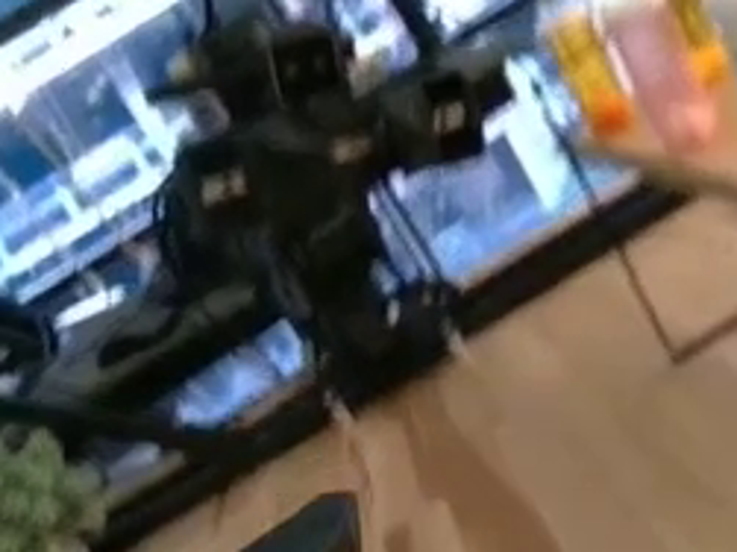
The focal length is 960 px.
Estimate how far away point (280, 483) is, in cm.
71.6
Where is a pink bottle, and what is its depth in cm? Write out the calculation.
Location: (676, 104)
Endpoints: (627, 0), (695, 147)
Size in the image = √((695 − 627)² + (147 − 0)²) = 162 px
True size ≈ 5.9 cm
Depth = focal length × true size ÷ size in the image = 960 × 5.9 ÷ 162 = 35.0 cm
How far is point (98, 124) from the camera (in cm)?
355.9
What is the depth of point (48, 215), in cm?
360.1
